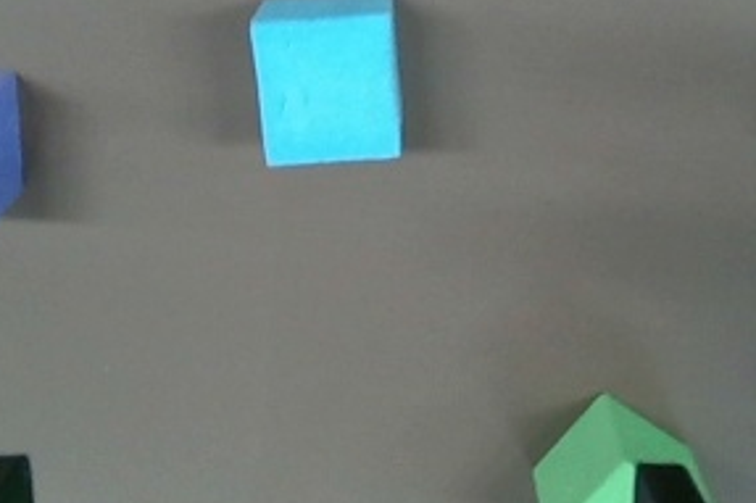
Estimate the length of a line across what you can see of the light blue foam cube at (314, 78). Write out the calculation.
Physical span ~ 5.7 cm
Edges: (259, 82), (396, 73)
Span in pixels = sqrt((396 - 259)**2 + (82 - 73)**2) = 137 px
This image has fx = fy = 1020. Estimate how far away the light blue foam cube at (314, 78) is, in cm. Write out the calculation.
Distance from the camera = focal length * physical span / span in pixels = 1020 * 5.7 / 137 = 42.4 cm
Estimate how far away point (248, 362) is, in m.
0.533
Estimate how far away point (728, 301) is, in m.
0.521
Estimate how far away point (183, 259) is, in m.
0.517
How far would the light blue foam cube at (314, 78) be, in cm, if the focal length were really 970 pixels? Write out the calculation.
Distance from the camera = focal length * physical span / span in pixels = 970 * 5.7 / 137 = 40.4 cm
